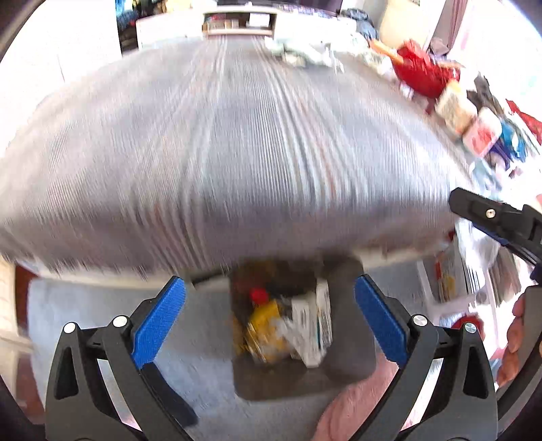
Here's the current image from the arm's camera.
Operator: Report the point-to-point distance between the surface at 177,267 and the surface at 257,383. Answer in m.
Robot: 0.172 m
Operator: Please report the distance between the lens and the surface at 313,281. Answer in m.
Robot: 0.374 m
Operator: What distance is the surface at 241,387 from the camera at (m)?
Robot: 0.188 m
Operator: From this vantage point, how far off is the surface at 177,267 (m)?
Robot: 0.219 m
